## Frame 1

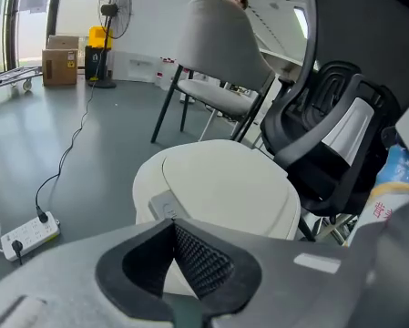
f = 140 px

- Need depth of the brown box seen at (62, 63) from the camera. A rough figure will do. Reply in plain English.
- Somewhere near 87 cm.
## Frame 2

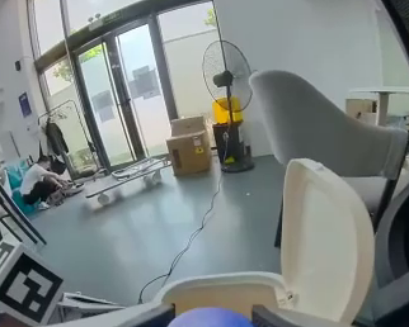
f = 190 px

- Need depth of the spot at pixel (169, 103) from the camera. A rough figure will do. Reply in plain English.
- Maybe 320 cm.
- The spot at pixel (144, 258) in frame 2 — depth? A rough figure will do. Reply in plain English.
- Around 102 cm.
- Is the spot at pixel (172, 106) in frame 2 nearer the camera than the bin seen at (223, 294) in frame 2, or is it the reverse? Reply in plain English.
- That would be the bin seen at (223, 294) in frame 2.
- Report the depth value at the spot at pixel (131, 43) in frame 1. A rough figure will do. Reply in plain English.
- 164 cm.
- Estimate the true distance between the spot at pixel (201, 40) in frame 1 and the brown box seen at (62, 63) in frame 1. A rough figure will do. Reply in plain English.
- roughly 199 cm
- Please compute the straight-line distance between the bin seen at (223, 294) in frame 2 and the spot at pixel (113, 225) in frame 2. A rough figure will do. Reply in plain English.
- 153 cm or so.
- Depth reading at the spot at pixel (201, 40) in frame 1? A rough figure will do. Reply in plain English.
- It's roughly 38 cm from the lens.
